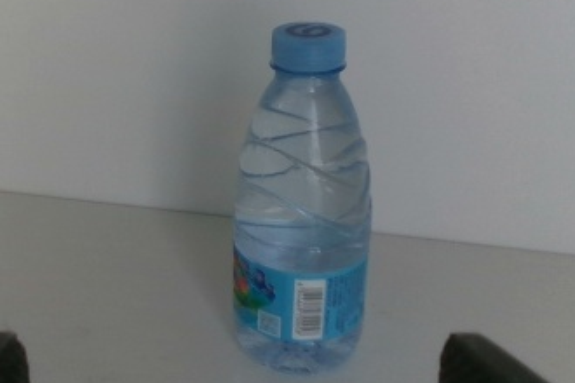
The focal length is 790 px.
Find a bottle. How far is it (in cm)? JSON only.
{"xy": [304, 202], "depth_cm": 35.2}
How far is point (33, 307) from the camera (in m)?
0.45
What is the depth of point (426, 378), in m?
0.39
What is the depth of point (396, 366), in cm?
39.9
